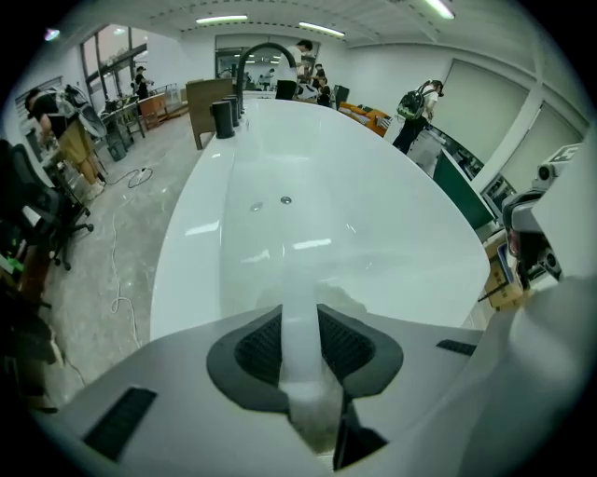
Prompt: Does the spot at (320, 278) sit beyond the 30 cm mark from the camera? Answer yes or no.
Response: yes

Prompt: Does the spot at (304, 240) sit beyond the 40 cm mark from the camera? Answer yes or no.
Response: yes

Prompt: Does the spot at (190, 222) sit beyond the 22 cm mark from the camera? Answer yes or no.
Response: no

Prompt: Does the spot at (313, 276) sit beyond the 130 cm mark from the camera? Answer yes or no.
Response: no

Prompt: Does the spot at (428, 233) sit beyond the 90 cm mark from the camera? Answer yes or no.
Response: no

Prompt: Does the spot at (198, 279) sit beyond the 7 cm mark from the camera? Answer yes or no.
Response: yes

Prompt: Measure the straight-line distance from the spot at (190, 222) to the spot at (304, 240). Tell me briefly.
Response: About 55.3 cm, straight-line.

